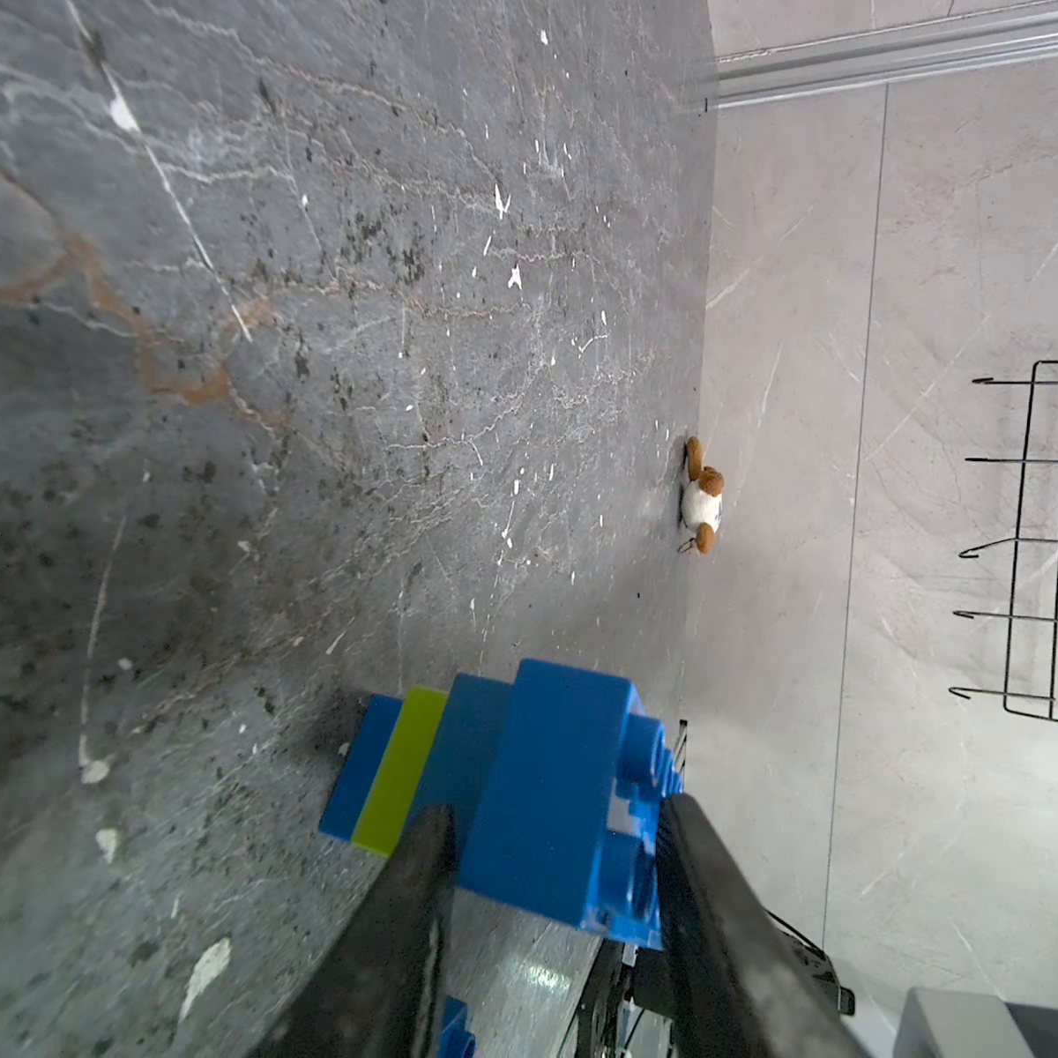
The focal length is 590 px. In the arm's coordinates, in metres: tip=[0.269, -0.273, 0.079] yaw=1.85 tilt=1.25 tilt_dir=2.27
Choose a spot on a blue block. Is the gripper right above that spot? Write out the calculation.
Blue block: at (361, 765)
Going straight down, the gripper lands at: (556, 840)
Gap right in the image ≈ 0.027 m (measured in the arm's xy plane; from this camera angle, the point appears left of the landing spot)
Gap up in the image ≈ -0.011 m (measured in the arm's xy plane; from this camera angle, the point appears above the landing spot)
Image right, in the arm's axes = (cos(yaw), sin(yaw)) = (cos(1.85), sin(1.85)) = (-0.276, 0.961)
Image up, in the arm's axes = (-sin(yaw), cos(yaw)) = (-0.961, -0.276)
Move = gap right × image right + gap up × image up = 0.027 × (-0.276, 0.961) + (-0.011) × (-0.961, -0.276) = (0.003, 0.029) m
New position = tip + move = (0.269, -0.273) + (0.003, 0.029) = (0.272, -0.244) m
Distance to move = √(0.003² + 0.029²) = 0.029 m
Lined up (within 0.02 m)? 0.029 ≥ 0.02, so no
